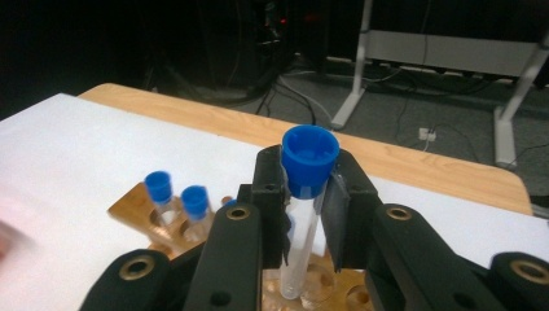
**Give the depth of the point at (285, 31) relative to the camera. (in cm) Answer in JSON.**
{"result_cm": 196.9}

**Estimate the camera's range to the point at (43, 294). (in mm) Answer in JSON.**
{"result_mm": 257}

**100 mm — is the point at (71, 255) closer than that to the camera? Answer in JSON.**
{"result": false}

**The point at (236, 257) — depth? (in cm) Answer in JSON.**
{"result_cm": 5.5}

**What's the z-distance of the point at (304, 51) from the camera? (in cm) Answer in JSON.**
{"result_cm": 190.5}

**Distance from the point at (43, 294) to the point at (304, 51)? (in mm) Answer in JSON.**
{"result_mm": 1894}

